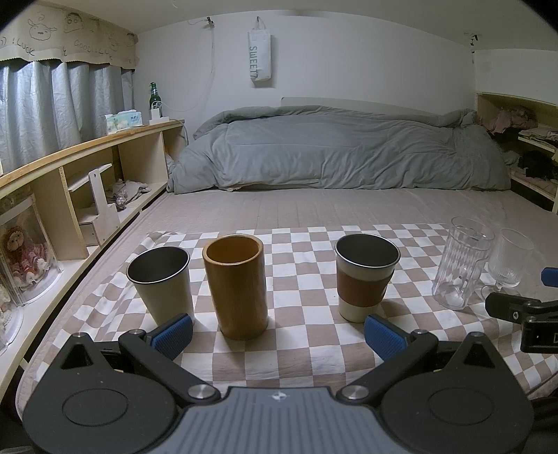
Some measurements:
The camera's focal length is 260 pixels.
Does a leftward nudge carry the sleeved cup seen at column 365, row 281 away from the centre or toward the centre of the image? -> toward the centre
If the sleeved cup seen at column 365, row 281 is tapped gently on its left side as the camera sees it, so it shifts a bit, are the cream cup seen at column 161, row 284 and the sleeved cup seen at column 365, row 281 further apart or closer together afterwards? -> further apart
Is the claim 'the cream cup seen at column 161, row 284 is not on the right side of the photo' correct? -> yes
